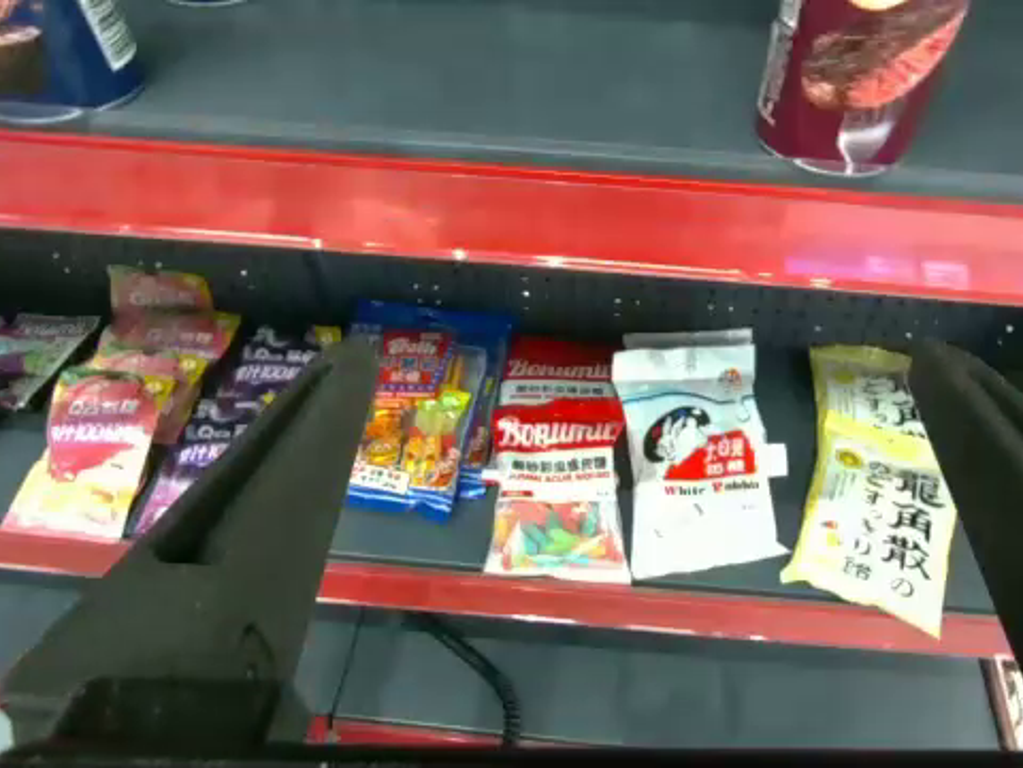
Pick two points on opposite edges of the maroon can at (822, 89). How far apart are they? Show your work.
Real size ≈ 6.1 cm
Opposite edges: (761, 89), (932, 89)
Size in the image = 932 − 761 = 171 px
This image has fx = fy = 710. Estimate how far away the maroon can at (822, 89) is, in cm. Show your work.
Distance from the camera = focal length × real size / size in the image = 710 × 6.1 / 171 = 25.3 cm
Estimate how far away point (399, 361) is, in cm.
71.5
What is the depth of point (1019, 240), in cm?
28.2
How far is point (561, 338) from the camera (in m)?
0.788
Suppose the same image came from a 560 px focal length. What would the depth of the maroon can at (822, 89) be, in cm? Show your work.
Distance from the camera = focal length × real size / size in the image = 560 × 6.1 / 171 = 20.0 cm
